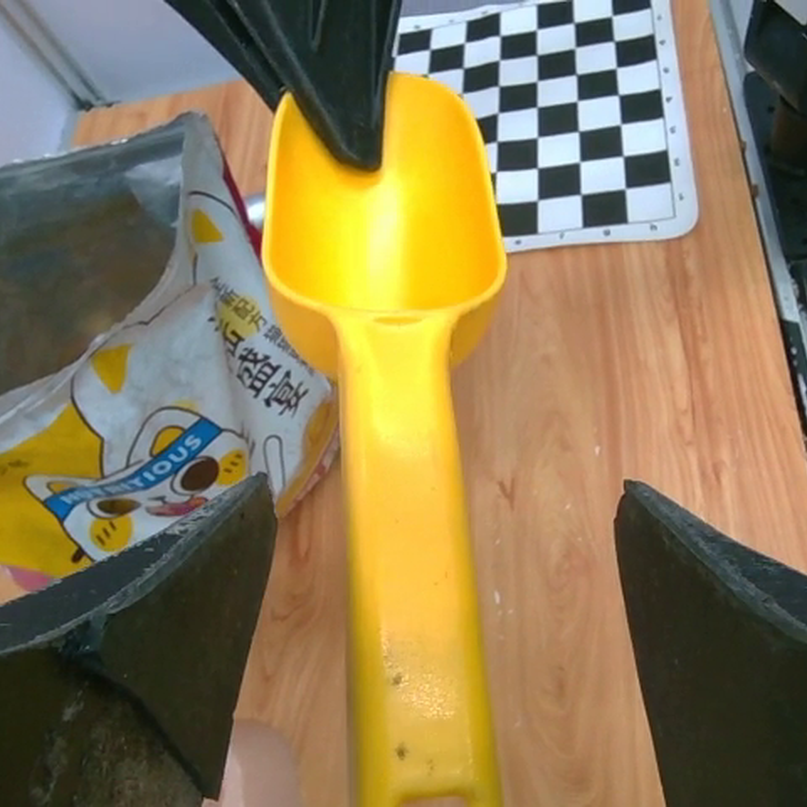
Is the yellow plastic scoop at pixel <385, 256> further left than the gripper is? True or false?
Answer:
True
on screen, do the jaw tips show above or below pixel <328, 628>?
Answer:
Above
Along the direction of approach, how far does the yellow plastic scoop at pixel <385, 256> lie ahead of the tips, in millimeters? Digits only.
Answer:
86
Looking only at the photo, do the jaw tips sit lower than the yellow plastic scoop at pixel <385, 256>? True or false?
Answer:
True
